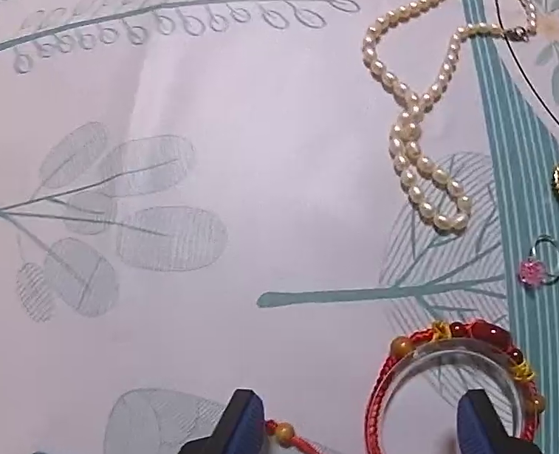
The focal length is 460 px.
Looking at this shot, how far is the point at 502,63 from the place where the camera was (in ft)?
0.57

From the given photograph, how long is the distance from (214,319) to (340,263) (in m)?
0.05

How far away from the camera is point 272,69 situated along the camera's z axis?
0.568 feet

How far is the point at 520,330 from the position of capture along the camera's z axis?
13.9 centimetres

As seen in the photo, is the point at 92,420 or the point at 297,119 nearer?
the point at 92,420

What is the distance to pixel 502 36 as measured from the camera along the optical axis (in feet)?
0.58

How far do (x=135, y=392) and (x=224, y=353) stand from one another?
0.111ft

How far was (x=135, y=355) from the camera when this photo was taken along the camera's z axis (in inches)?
5.64

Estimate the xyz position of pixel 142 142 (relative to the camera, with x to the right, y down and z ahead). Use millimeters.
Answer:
(-53, -33, 166)

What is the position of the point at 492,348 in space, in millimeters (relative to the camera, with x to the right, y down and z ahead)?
(70, 40, 134)

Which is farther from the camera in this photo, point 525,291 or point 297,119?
point 297,119

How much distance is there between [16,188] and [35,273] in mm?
38

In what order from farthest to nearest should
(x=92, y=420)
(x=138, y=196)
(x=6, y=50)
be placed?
(x=6, y=50) > (x=138, y=196) > (x=92, y=420)

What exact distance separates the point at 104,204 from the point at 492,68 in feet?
0.54

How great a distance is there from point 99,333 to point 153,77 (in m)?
0.10

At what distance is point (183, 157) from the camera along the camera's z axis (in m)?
0.16

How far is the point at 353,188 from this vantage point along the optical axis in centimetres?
15.7

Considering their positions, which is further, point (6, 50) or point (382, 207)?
point (6, 50)

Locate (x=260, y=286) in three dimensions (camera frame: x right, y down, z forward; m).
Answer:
(-0.006, 0.019, 0.148)

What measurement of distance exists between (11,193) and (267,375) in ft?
0.42

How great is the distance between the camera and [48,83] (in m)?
0.18

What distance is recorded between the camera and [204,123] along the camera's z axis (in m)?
0.17

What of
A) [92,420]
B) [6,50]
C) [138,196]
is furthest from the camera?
[6,50]
